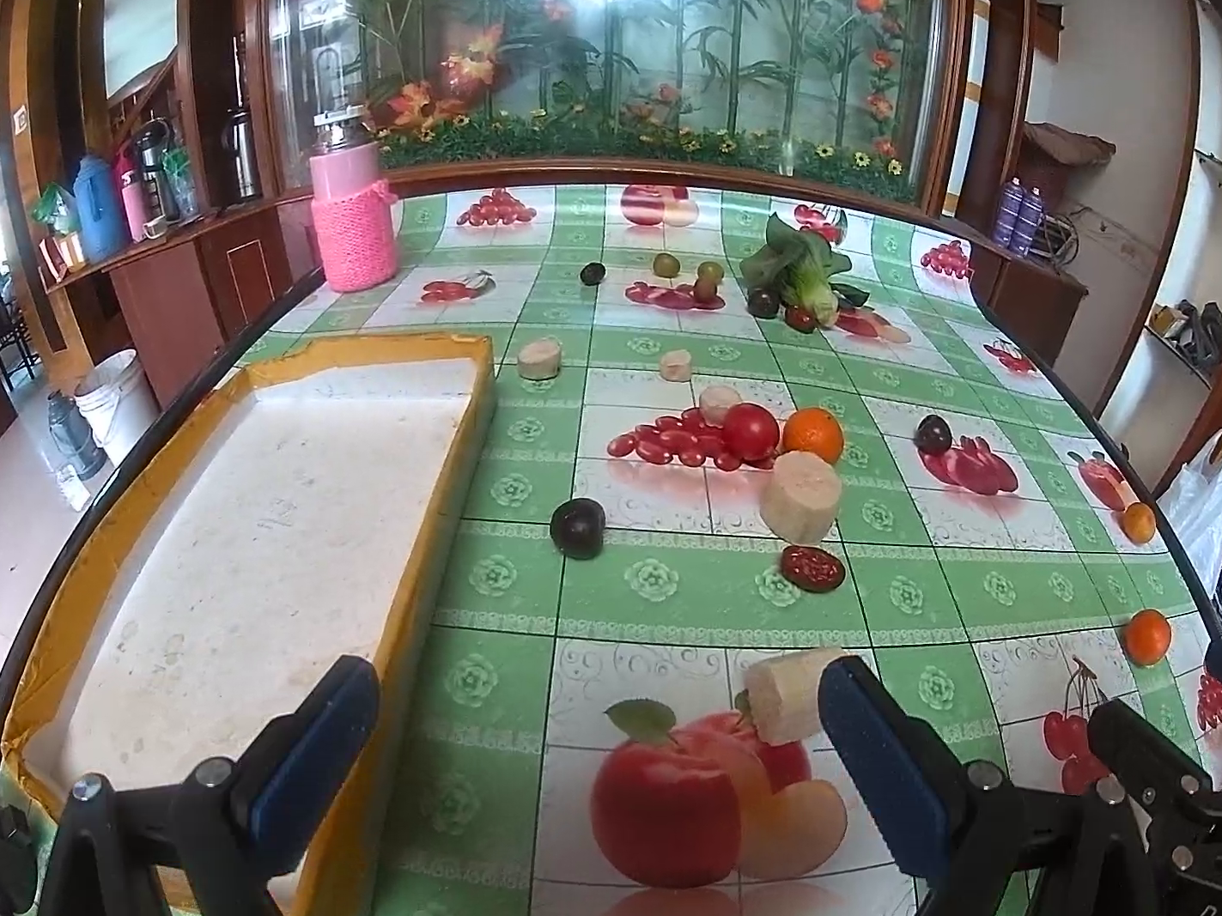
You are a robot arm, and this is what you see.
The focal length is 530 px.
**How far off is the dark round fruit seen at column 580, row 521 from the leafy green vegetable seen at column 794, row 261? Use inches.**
The distance is about 13 in.

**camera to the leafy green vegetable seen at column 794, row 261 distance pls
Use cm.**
Estimated at 41 cm.

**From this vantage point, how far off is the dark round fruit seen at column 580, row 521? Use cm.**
The camera is 22 cm from the dark round fruit seen at column 580, row 521.

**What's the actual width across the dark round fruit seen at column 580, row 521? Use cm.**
Around 2 cm, I'd say.

